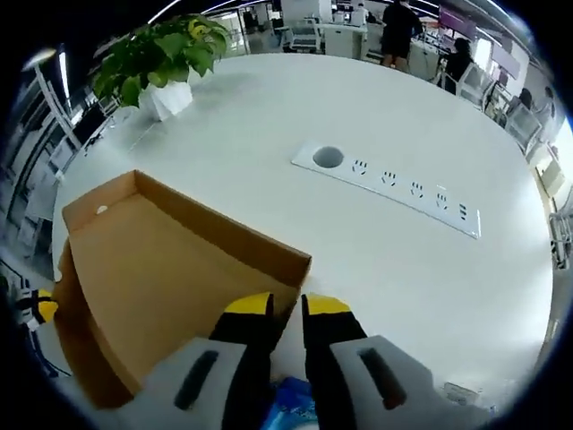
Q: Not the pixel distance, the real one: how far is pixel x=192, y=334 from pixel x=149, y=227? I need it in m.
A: The distance is about 0.149 metres.
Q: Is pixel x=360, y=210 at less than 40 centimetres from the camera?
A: Yes
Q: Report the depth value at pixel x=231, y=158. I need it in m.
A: Estimated at 0.267 metres.
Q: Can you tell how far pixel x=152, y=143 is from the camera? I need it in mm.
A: Close to 344 millimetres.
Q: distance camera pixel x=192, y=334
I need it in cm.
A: Close to 12.0 centimetres.
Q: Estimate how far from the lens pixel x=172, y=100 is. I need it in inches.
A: It's roughly 14.3 inches from the lens.
